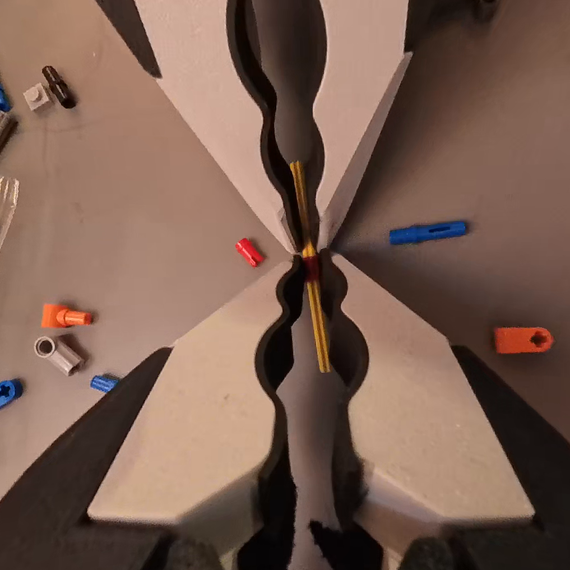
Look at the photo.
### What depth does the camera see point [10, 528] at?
Estimated at 6.3 cm.

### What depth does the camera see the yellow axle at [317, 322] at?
Estimated at 14.6 cm.

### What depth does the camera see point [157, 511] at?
Estimated at 6.4 cm.

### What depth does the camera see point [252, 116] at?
Estimated at 11.6 cm.

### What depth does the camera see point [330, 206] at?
Estimated at 13.2 cm.

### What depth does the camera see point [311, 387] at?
Estimated at 14.9 cm.

